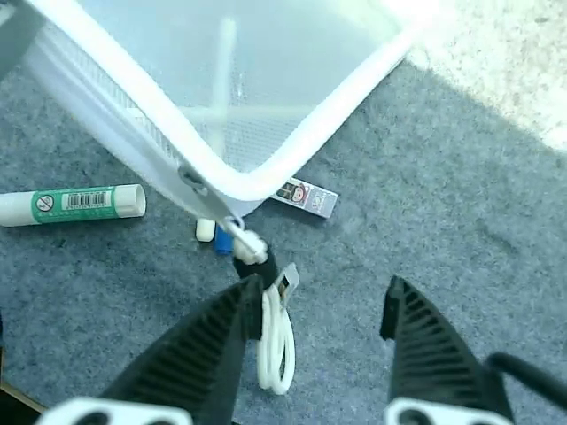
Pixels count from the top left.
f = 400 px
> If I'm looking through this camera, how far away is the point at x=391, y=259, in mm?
It's about 256 mm away.
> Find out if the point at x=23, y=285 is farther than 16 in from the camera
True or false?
false
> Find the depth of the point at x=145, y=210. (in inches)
It's roughly 9.9 in from the lens.
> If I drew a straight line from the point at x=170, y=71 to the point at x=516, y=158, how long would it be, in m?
Approximately 0.233 m.
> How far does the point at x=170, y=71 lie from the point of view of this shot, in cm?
25.5 cm from the camera.
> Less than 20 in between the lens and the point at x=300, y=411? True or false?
true
